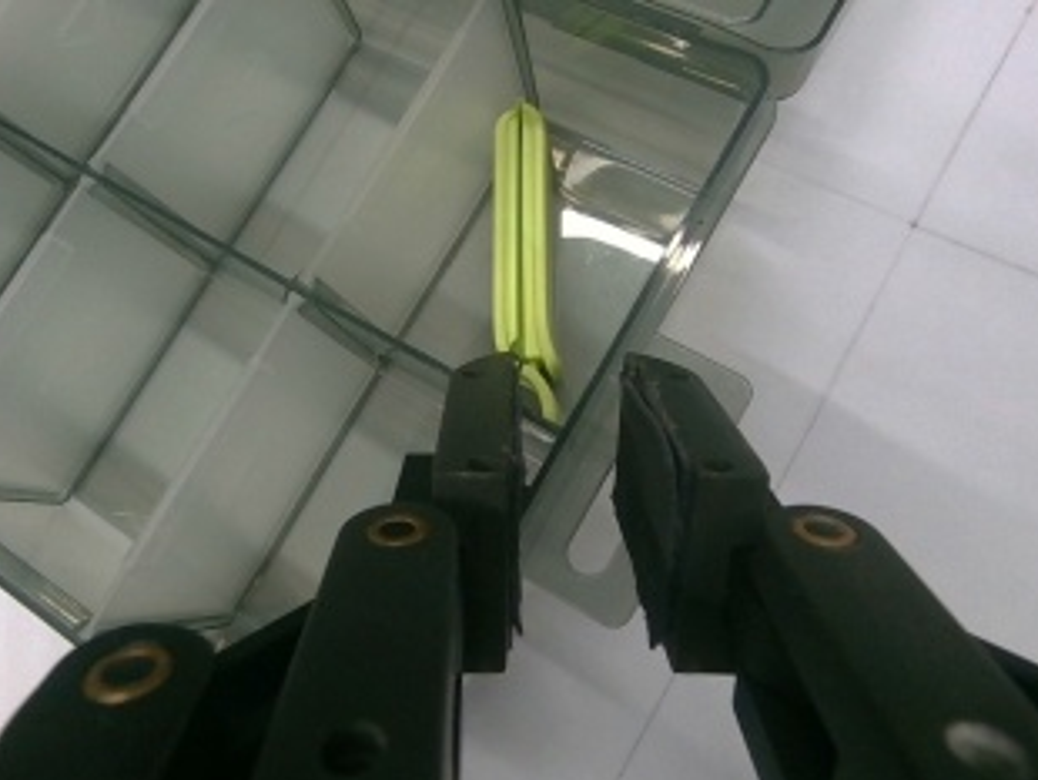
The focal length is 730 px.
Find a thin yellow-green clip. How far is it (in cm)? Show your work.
Pixel: (520, 138)
Edges: (512, 109), (529, 389)
Size in the image = √((529 - 512)² + (389 - 109)²) = 281 px
Physical size ≈ 5.6 cm
Depth = focal length × physical size / size in the image = 730 × 5.6 / 281 = 14.5 cm
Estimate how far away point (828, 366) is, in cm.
13.8
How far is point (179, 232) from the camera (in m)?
0.147
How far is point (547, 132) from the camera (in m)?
0.147
